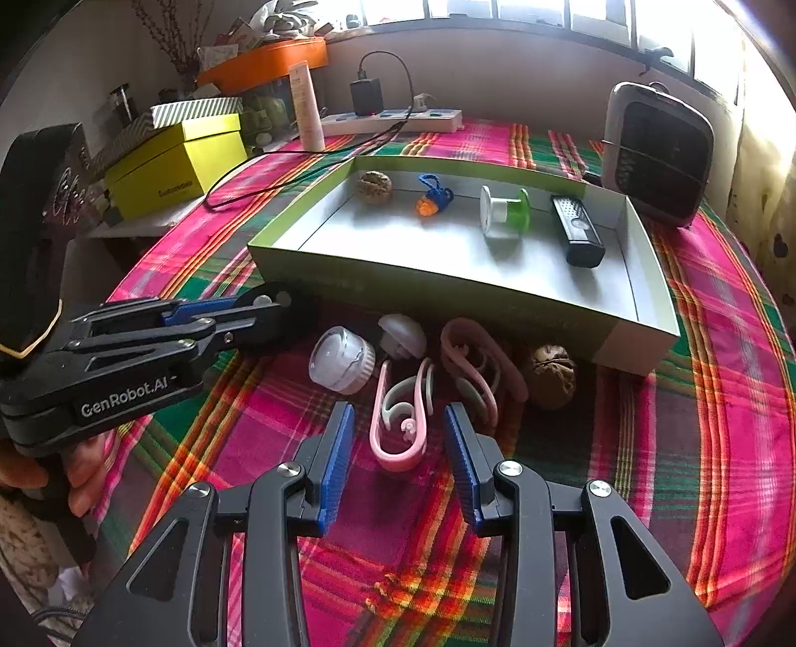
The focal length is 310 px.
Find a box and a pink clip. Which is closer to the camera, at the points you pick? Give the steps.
Box: at (330, 237), depth ≈ 22.0 cm
Pink clip: at (413, 425), depth ≈ 11.2 cm
Depths: 11.2 < 22.0
Closer to the camera: pink clip
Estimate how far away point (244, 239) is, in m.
0.246
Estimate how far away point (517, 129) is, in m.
0.395
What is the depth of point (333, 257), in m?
0.146
